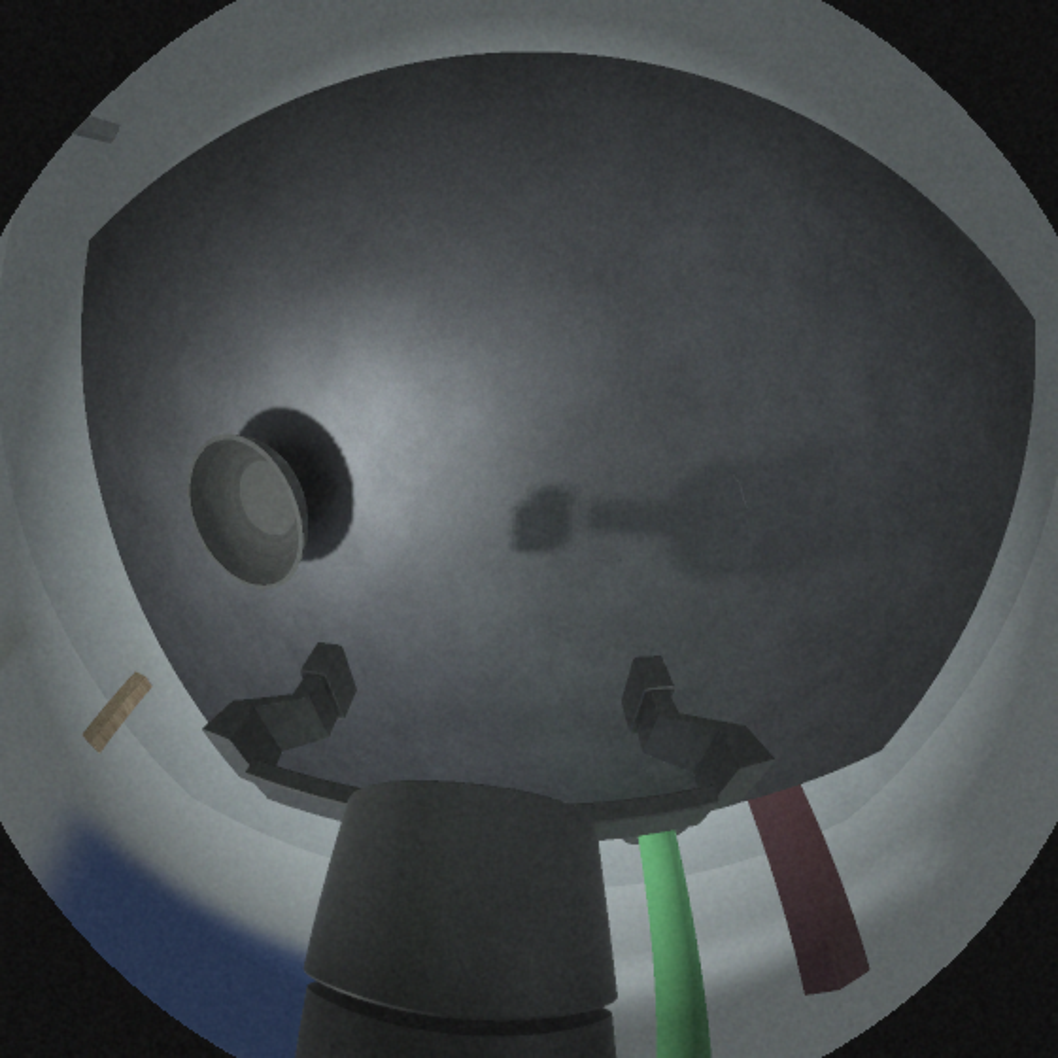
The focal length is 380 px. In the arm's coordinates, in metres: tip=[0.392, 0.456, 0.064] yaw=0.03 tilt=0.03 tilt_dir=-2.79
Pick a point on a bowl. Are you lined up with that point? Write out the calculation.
Bowl: at (248, 511)
Going straight down, the gripper lands at: (505, 550)
Error right in the picture ≈ -0.170 m
Error up in the picture ≈ 0.020 m
Picture right, in the arm's axes = (cos(yaw), sin(yaw)) = (cos(0.03), sin(0.03)) = (1.000, 0.030)
Picture up, in the arm's axes = (-sin(yaw), cos(yaw)) = (-0.030, 1.000)
Move = error right × picture right + error up × picture up = -0.170 × (1.000, 0.030) + 0.020 × (-0.030, 1.000) = (-0.171, 0.015) m
Target = tip + move = (0.392, 0.456) + (-0.171, 0.015) = (0.221, 0.471) m
Distance to move = √((-0.171)² + 0.015²) = 0.172 m
Lined up (within 0.02 m)? 0.172 ≥ 0.02, so no
